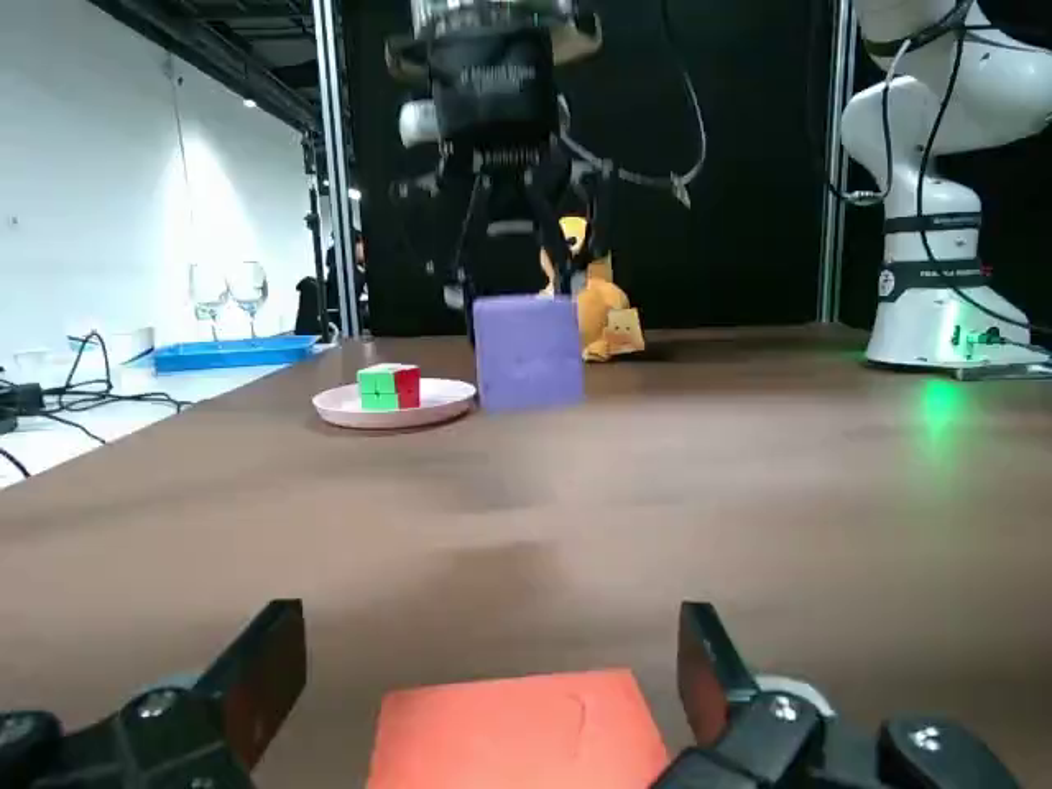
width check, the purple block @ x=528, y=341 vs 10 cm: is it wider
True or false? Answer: False
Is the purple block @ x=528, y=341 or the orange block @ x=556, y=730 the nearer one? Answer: The orange block
